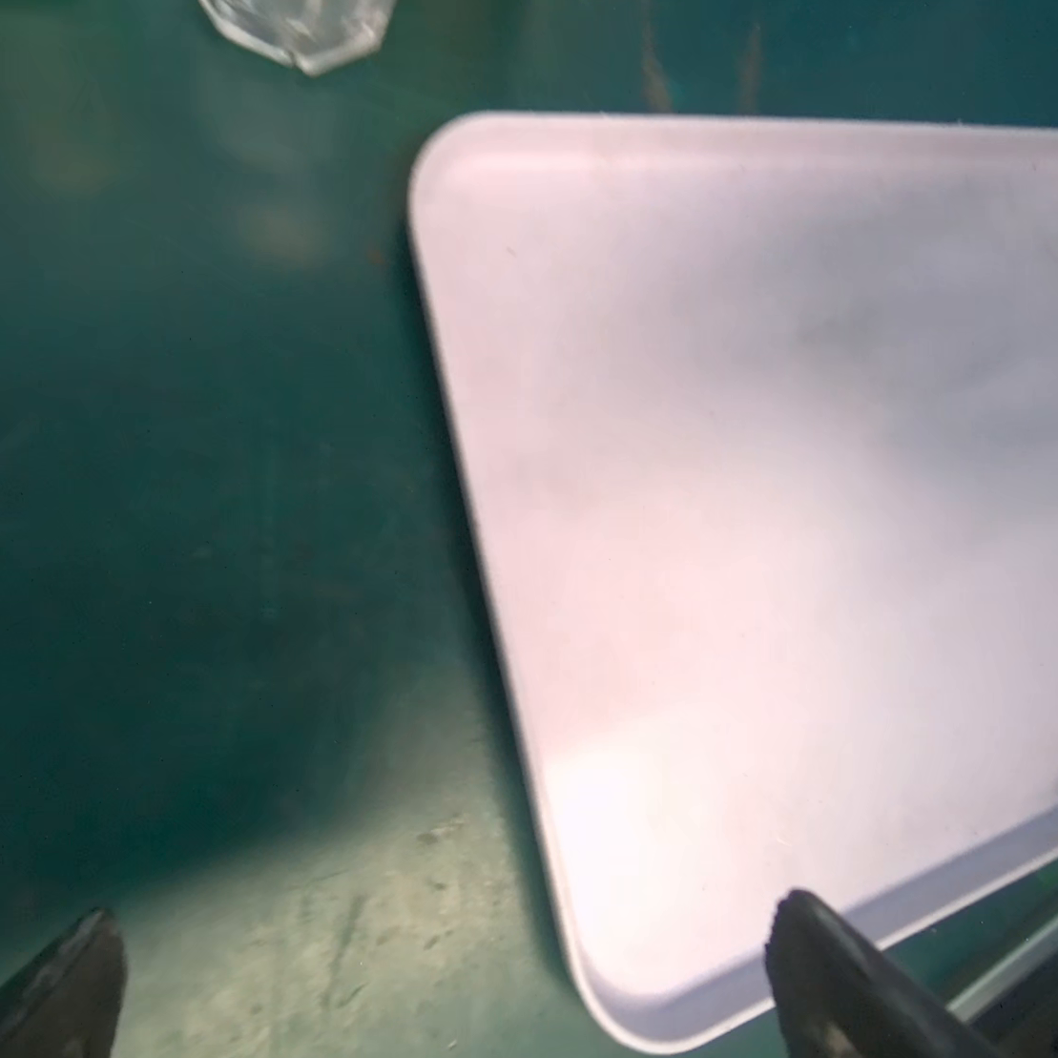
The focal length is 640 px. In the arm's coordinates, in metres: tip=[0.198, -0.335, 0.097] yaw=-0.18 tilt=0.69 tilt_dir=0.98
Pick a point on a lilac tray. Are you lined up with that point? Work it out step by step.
Lilac tray: at (829, 524)
Spot straight below the gripper: (339, 809)
Offset right in the picture ≈ 0.181 m
Offset up in the picture ≈ 0.084 m
Picture right, in the arm's axes = (cos(yaw), sin(yaw)) = (cos(-0.18), sin(-0.18)) = (0.984, -0.179)
Picture up, in the arm's axes = (-sin(yaw), cos(yaw)) = (0.179, 0.984)
Move = offset right × picture right + offset up × picture up = 0.181 × (0.984, -0.179) + 0.084 × (0.179, 0.984) = (0.193, 0.050) m
Goal = tip + move = (0.198, -0.335) + (0.193, 0.050) = (0.391, -0.285) m
Distance to move = √(0.193² + 0.050²) = 0.199 m
Lined up (within 0.02 m)? 0.199 ≥ 0.02, so no
